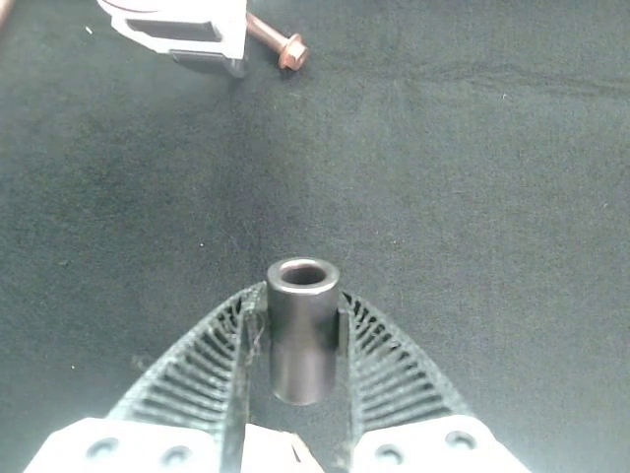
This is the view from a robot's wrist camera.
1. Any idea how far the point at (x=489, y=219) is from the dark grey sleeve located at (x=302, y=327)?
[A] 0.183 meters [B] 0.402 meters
[A] 0.183 meters
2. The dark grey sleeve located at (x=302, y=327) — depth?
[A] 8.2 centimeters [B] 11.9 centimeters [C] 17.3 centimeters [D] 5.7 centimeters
[B] 11.9 centimeters
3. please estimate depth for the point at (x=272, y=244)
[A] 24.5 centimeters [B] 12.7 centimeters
[A] 24.5 centimeters
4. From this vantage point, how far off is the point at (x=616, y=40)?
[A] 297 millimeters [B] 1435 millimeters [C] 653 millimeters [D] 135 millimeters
[A] 297 millimeters
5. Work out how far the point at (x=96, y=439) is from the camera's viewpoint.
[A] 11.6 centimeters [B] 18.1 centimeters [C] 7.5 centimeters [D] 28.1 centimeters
[C] 7.5 centimeters
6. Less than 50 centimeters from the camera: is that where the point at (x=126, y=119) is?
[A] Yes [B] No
[A] Yes
